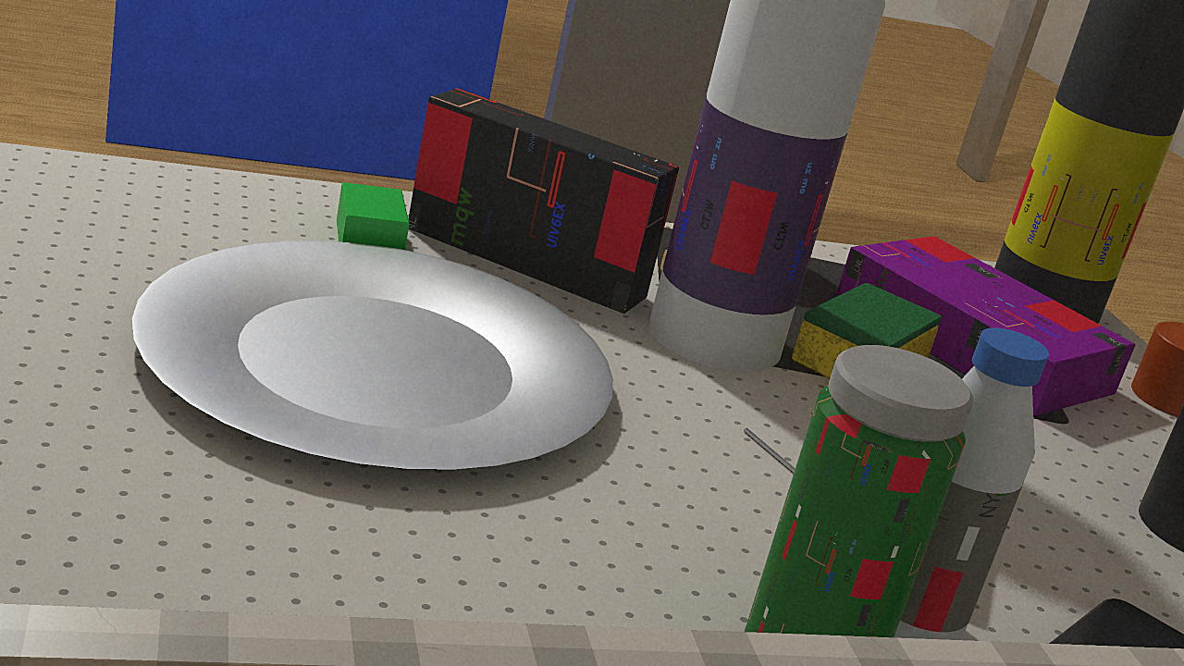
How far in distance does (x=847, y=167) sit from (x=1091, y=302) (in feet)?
9.159

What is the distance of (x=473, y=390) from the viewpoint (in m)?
0.818

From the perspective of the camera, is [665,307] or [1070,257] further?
[1070,257]

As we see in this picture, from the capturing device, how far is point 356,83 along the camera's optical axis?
117.28 inches

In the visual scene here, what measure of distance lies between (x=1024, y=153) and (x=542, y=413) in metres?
3.851

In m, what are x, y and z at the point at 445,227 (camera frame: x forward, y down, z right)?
(1.002, -0.072, -0.099)

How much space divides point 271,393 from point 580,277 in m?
0.266

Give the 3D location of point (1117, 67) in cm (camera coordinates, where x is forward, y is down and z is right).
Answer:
(103.5, -18.6, 36.8)

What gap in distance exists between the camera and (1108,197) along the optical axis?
3.503 ft

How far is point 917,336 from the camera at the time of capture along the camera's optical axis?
0.951 m

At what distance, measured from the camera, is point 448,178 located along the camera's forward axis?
98.9 cm

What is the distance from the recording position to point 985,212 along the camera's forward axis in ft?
12.333

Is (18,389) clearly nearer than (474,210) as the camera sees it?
Yes

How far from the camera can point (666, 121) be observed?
271.6 cm

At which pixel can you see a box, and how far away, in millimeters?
[541, 198], 963 millimeters

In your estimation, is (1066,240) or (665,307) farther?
(1066,240)

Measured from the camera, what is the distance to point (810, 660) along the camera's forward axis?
1.365ft

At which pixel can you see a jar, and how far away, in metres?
(863, 496), 0.590 metres

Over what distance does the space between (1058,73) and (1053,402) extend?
15.420 ft
